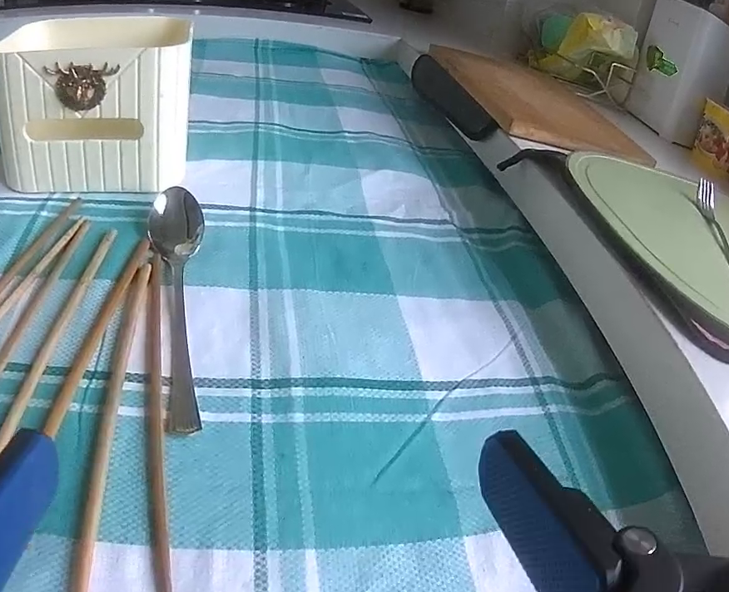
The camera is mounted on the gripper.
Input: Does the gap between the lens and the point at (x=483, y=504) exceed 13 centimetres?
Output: yes
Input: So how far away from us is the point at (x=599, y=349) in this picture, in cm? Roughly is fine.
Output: 35 centimetres
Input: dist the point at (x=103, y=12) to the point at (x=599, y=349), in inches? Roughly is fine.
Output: 33 inches
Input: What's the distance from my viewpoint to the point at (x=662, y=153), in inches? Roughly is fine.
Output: 26 inches
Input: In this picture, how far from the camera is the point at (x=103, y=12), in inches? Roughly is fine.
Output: 26 inches
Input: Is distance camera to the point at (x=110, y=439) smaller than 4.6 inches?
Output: no
